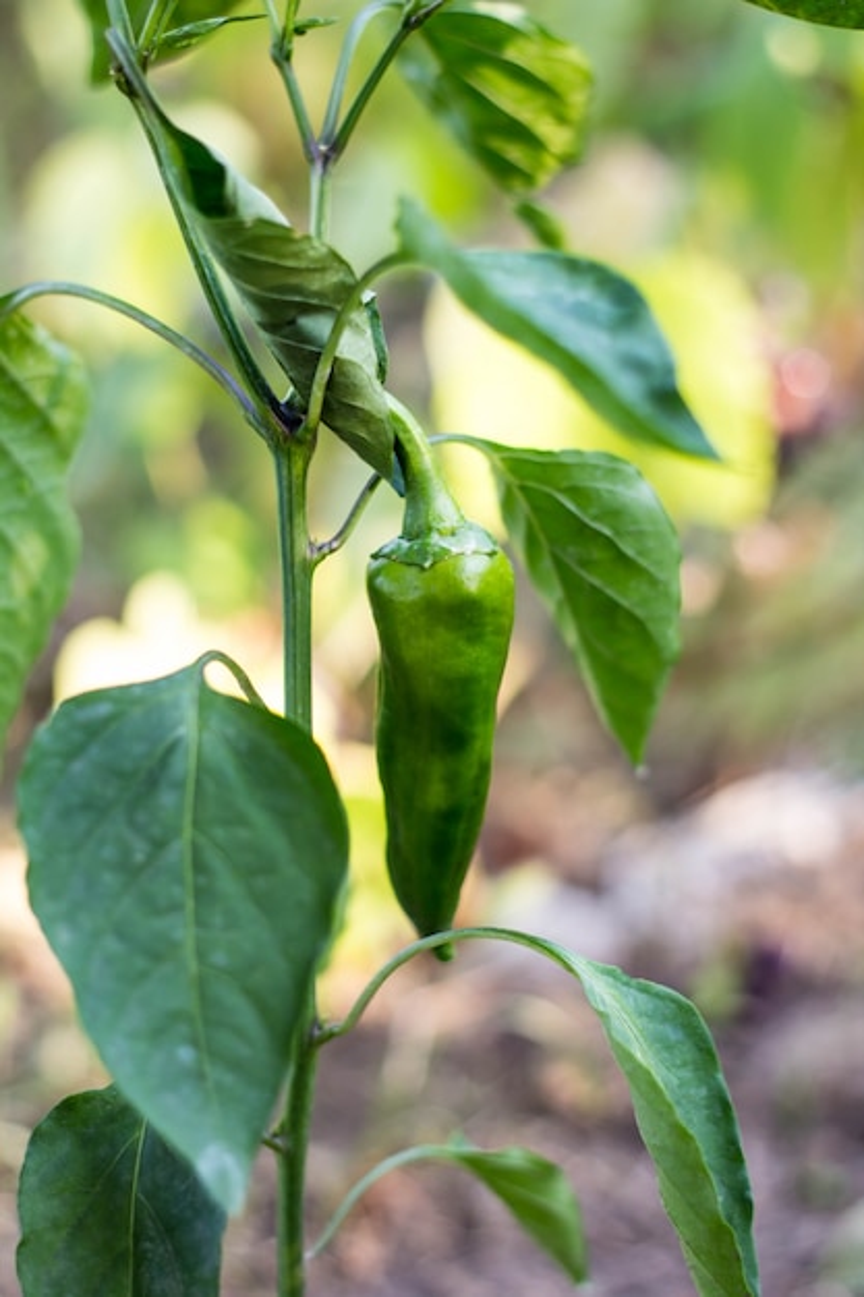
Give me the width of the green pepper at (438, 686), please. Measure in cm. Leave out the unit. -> 2.4
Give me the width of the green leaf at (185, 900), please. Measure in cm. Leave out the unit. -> 5.1
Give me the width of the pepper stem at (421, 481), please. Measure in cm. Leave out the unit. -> 0.7
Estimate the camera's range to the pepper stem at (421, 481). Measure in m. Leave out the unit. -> 0.478
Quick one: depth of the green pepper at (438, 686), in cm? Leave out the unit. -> 48.2
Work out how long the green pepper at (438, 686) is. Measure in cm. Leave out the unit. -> 10.7
